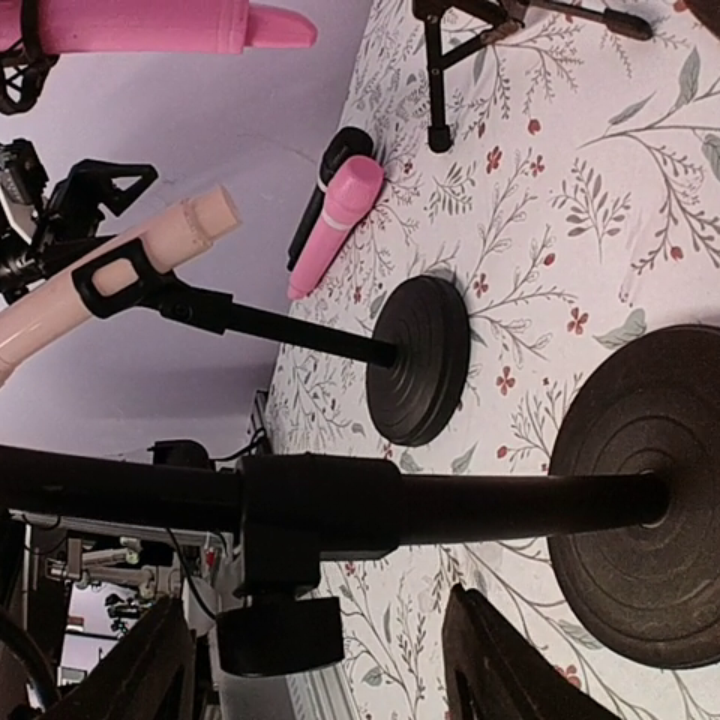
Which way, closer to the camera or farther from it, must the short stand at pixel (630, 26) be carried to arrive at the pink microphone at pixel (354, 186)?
farther
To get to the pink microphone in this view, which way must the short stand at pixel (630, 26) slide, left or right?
left
